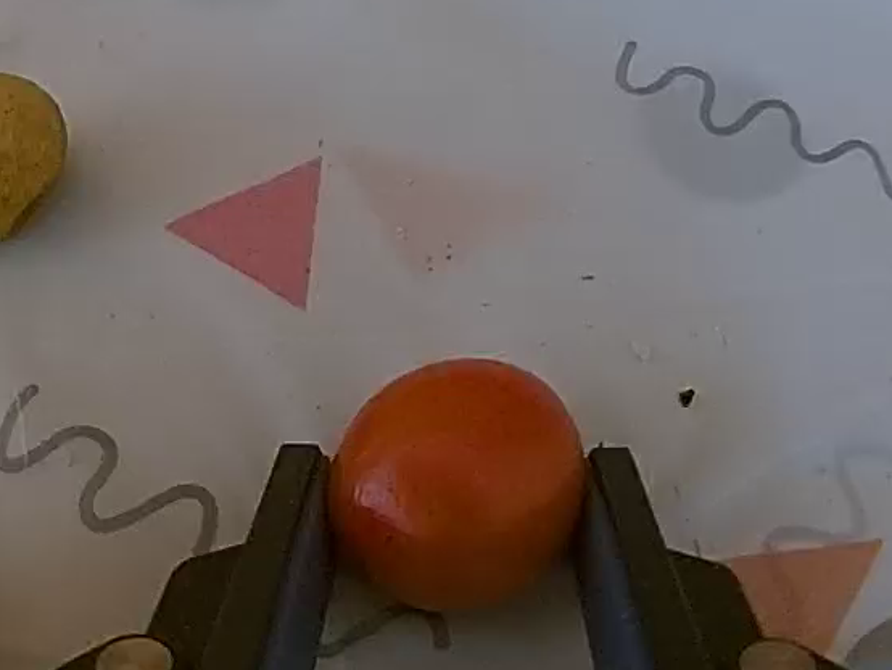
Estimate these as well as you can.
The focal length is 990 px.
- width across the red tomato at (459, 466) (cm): 3.0
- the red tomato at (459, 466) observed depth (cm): 10.5
